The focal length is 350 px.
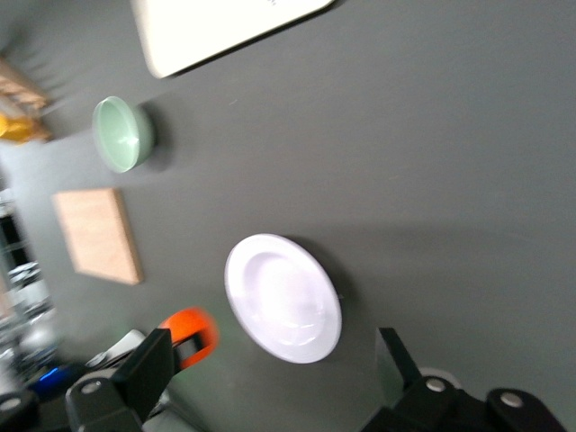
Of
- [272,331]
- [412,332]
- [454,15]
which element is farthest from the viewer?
[272,331]

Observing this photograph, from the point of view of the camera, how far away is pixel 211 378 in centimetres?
80.6

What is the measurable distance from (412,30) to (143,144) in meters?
0.478

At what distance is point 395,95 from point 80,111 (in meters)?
0.743

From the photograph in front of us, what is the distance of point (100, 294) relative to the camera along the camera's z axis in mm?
1043

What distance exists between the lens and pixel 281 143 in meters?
0.504

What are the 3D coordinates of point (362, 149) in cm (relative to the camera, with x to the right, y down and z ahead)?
(8.9, -8.4, 43.5)

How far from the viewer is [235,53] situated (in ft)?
1.659

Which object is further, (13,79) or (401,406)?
(13,79)

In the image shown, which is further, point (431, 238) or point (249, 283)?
point (249, 283)

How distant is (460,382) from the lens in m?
0.446

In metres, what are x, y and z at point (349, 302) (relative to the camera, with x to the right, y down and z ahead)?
(0.087, 0.126, 0.513)

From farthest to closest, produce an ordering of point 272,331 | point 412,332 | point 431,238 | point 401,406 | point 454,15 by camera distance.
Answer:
point 272,331 > point 412,332 > point 431,238 > point 454,15 > point 401,406

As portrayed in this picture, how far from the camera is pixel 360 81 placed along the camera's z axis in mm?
412

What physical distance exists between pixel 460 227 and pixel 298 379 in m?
0.410

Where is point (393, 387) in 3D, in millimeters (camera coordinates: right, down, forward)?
(36, 59, 120)

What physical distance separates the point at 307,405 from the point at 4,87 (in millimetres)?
1069

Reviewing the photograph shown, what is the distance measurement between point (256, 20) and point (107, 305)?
3.035ft

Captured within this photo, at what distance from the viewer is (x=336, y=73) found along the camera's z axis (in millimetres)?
426

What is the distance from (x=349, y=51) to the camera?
0.409 meters

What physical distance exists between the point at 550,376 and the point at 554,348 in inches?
1.42

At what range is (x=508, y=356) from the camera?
40.2 centimetres

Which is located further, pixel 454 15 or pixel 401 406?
pixel 454 15
